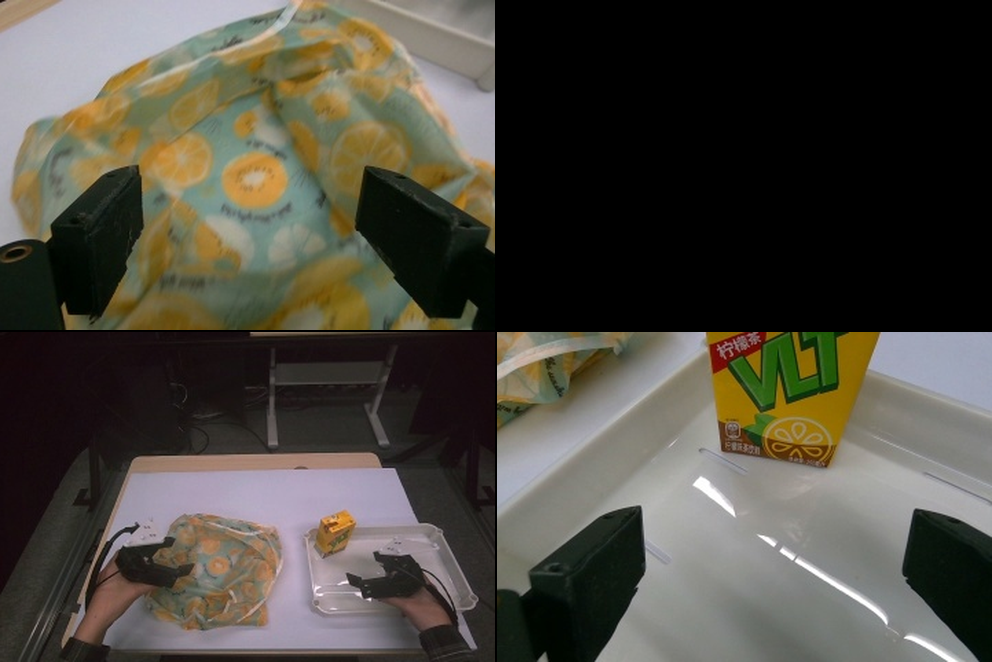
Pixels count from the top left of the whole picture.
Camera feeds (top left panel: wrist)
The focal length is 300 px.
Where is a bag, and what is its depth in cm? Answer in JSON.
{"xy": [263, 186], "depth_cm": 21.9}
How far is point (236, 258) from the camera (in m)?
0.190
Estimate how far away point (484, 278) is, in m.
0.063
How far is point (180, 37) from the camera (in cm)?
31.1
